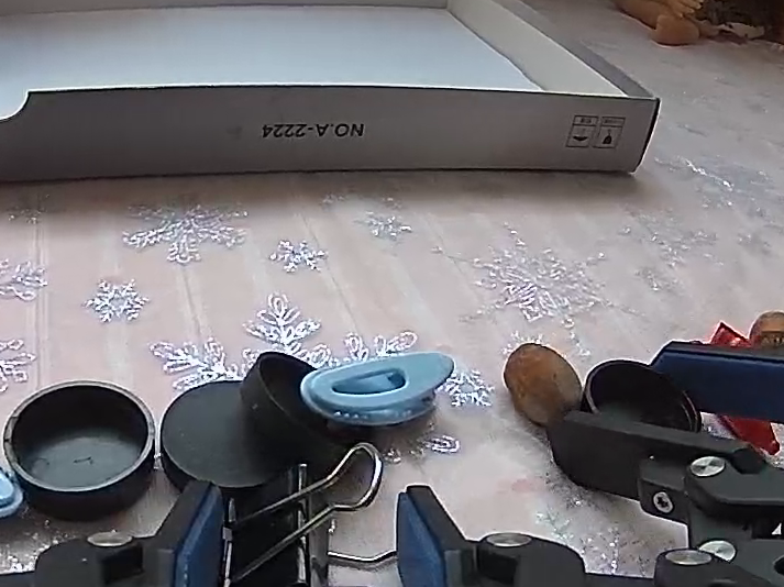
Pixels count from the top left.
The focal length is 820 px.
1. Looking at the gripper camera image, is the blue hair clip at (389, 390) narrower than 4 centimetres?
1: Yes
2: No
1
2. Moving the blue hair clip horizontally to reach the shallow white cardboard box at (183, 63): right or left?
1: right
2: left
2
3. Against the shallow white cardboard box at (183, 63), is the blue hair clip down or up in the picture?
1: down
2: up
1
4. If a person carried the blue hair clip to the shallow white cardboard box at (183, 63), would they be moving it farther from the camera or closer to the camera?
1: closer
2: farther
2
